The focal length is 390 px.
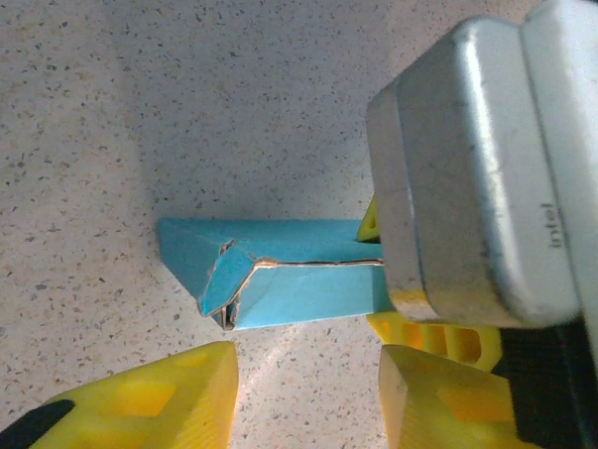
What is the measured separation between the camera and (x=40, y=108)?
21.5 cm

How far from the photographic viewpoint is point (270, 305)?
4.92 inches

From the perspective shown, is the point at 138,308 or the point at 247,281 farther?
the point at 138,308

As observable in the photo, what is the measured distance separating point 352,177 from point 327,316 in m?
0.187

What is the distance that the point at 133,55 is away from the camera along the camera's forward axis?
9.46 inches

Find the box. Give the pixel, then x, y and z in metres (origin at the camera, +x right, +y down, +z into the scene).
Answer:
(302, 273), at (0.001, 0.016, 0.129)

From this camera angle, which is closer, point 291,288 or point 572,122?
point 572,122

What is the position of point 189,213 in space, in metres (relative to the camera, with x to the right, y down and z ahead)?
(-0.070, -0.007, 0.248)

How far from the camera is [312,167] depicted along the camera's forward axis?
292 mm

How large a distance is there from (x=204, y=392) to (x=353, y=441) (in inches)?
10.33

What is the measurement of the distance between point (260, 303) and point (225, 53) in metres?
0.209

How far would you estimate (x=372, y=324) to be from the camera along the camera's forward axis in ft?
0.502

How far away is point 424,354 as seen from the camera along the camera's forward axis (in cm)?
8.2

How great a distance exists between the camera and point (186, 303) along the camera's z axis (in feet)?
0.792

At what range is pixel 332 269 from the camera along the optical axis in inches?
5.29

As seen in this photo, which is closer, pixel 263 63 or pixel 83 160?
pixel 83 160

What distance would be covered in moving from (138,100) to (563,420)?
0.255 meters

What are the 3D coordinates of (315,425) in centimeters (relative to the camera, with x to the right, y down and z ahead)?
(1.2, 14.3, 27.4)
